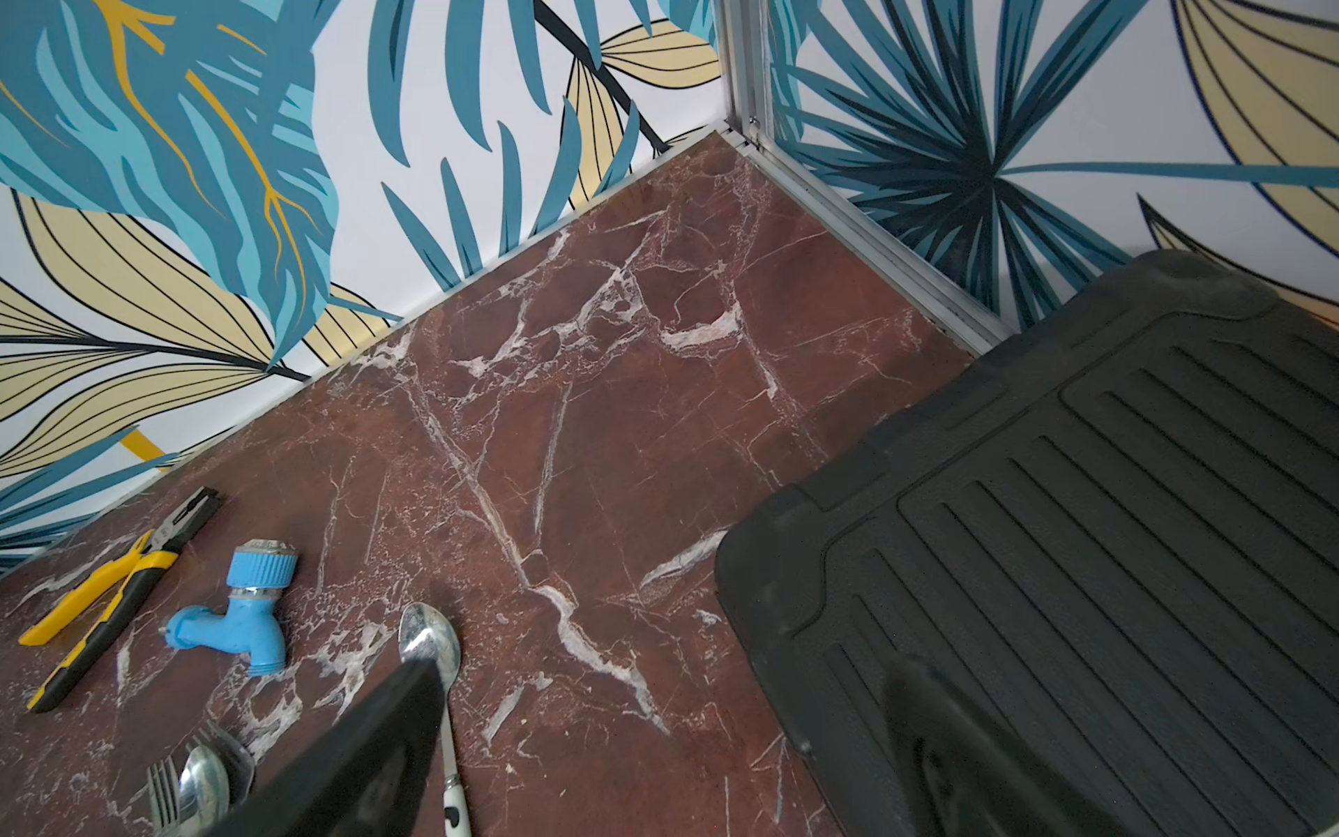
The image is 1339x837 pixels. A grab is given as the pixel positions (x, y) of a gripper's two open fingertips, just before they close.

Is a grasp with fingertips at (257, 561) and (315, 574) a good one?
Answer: Yes

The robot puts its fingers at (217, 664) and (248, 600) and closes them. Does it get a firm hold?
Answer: Yes

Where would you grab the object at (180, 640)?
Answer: [[225, 668], [291, 532]]

